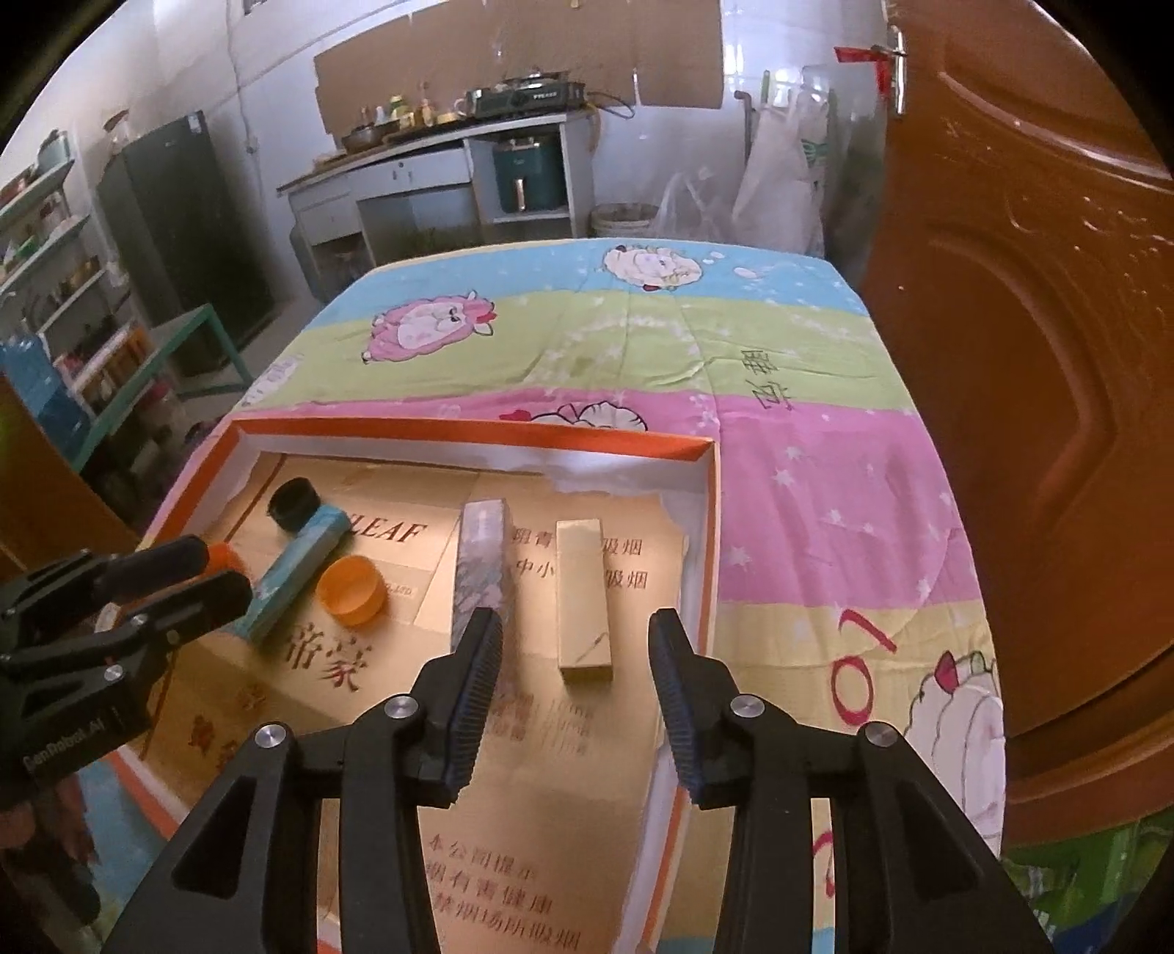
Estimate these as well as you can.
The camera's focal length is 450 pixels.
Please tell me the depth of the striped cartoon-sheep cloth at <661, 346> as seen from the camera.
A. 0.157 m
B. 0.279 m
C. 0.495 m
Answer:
B
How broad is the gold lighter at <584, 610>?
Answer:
0.018 m.
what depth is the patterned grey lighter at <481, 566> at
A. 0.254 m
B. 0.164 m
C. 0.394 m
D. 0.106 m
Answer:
B
